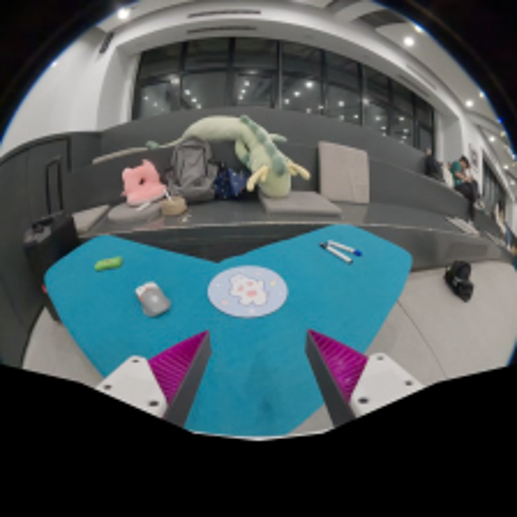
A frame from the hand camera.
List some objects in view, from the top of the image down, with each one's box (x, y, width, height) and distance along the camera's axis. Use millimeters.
green dragon plush toy: [145, 115, 164, 83]; 1078 mm
gray backpack: [168, 136, 49, 67]; 1144 mm
beige cushion: [319, 141, 50, 62]; 1368 mm
pink plush pillow: [122, 159, 44, 46]; 1152 mm
dark blue bag: [212, 164, 37, 37]; 1223 mm
beige cushion: [258, 192, 84, 23]; 1184 mm
beige cushion: [108, 203, 54, 19]; 972 mm
green object: [95, 256, 27, 16]; 543 mm
round blue mouse pad: [208, 265, 81, 54]; 497 mm
gray computer mouse: [136, 282, 35, 34]; 413 mm

